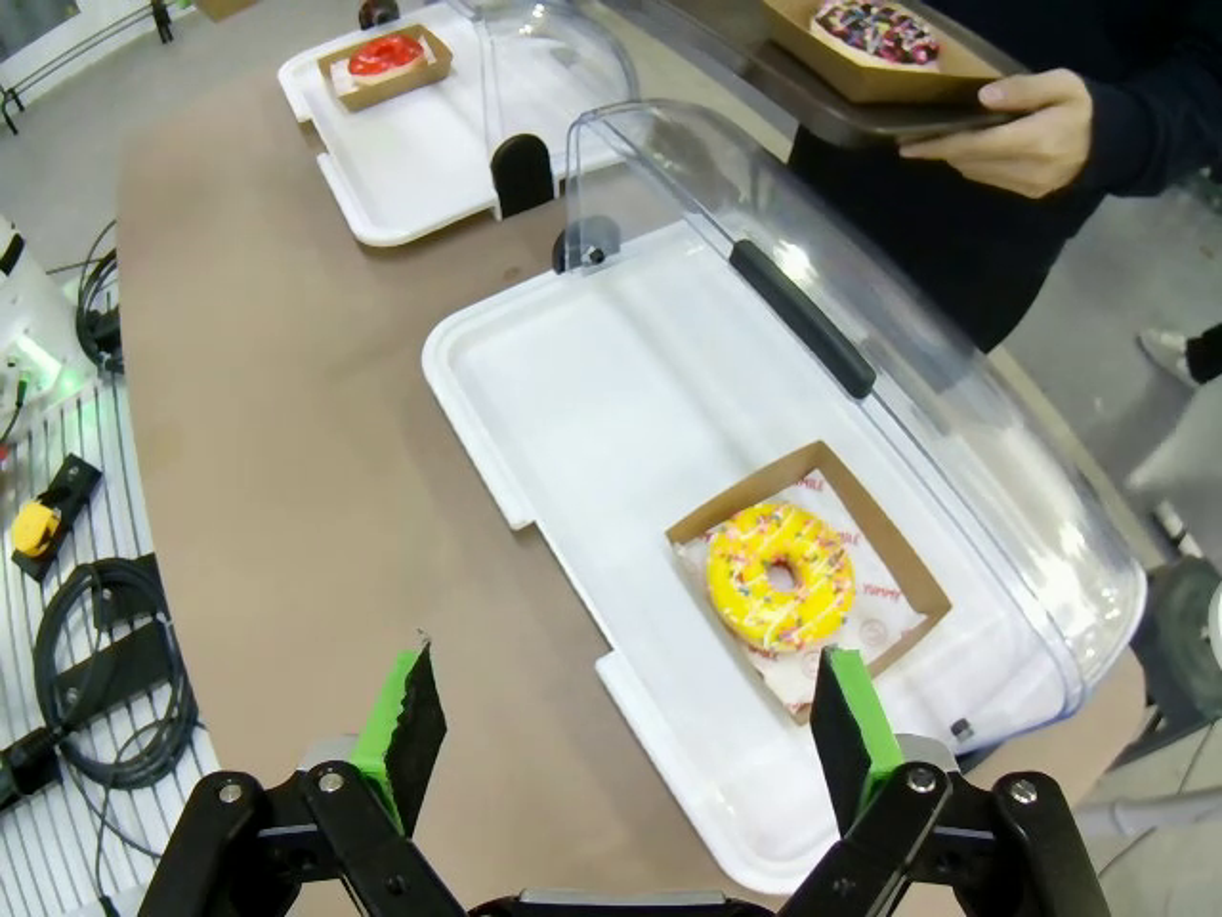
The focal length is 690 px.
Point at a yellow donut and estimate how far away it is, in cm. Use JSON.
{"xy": [766, 535], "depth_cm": 41.1}
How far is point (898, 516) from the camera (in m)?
0.454
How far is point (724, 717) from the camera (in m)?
0.394
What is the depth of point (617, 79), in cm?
56.3
